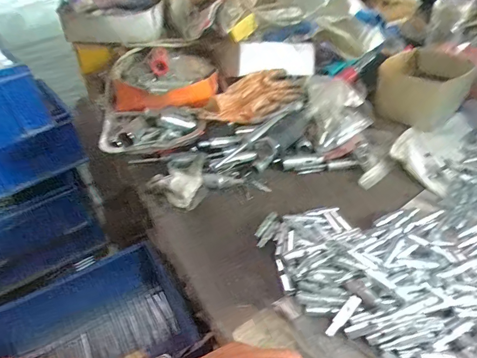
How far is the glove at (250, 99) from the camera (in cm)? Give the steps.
Edge pixels: (204, 119), (284, 70)
Real size ≈ 16.8 cm
Size in the image = √((284 − 204)² + (119 − 70)²) = 94 px
Focal length ≈ 340 px
Distance from the camera = focal length × real size ÷ size in the image = 340 × 16.8 ÷ 94 = 60.8 cm
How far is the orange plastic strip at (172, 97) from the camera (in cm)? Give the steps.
Edge pixels: (114, 97), (218, 87)
Real size ≈ 18.3 cm
Size in the image = √((218 − 114)² + (97 − 87)²) = 104 px
Distance from the camera = focal length × real size ÷ size in the image = 340 × 18.3 ÷ 104 = 59.8 cm
